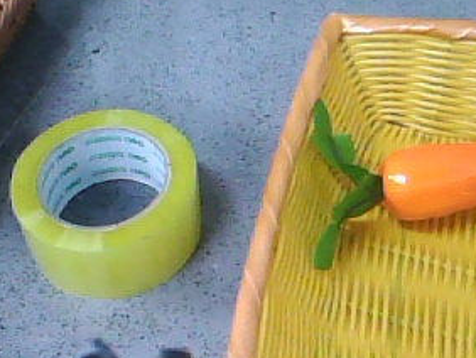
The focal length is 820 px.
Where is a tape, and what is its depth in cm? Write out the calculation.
Pixel: (124, 259)
Opposite edges: (12, 203), (200, 203)
Size in pixels = 200 - 12 = 188 px
Real size ≈ 10.8 cm
Depth = focal length · real size / size in pixels = 820 · 10.8 / 188 = 47.1 cm
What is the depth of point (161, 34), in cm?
62.7
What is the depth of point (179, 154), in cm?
48.4
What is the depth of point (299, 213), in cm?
44.0
